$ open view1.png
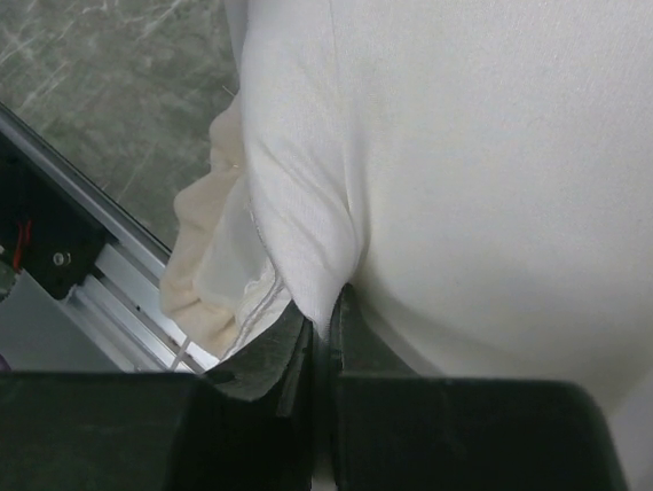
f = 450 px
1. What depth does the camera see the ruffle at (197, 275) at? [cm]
31.3
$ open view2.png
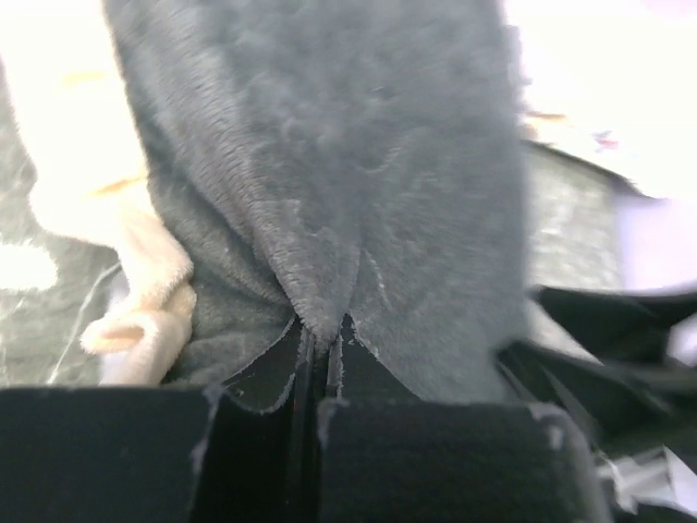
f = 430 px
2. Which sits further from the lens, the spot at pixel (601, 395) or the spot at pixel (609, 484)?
spot at pixel (609, 484)
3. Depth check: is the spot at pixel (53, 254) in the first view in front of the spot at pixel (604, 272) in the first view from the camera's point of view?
No
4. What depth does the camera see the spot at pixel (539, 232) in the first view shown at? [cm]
13.2
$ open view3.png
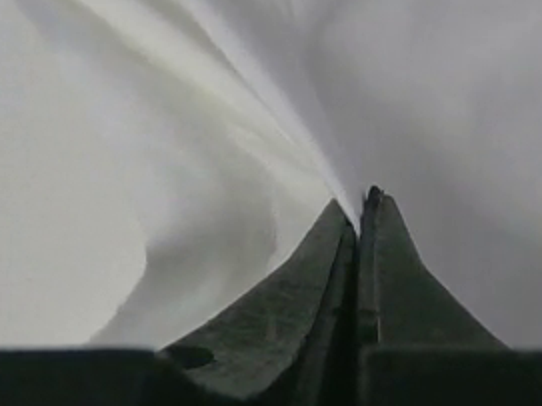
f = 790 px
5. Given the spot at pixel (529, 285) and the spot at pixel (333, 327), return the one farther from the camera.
spot at pixel (529, 285)
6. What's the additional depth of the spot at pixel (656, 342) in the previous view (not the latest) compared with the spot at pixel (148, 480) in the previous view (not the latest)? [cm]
25.0
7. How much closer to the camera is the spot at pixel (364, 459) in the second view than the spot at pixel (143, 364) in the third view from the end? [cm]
31.1
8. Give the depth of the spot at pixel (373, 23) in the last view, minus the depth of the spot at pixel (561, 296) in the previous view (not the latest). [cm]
-10.6
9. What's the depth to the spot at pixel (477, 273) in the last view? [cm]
18.8
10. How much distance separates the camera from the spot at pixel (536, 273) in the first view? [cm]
13.3
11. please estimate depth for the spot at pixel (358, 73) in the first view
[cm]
13.4
